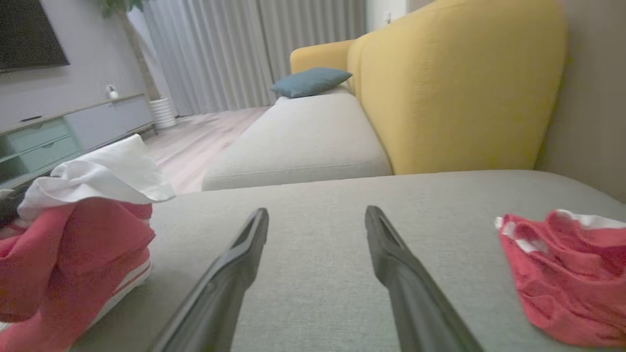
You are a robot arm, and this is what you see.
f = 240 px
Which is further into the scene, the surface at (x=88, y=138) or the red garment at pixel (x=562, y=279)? surface at (x=88, y=138)
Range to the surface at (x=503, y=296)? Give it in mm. 225
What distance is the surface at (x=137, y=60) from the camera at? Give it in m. 2.959
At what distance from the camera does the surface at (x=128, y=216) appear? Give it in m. 0.215
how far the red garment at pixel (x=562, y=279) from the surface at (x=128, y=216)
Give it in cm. 39.6
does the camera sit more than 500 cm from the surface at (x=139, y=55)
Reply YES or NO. NO.
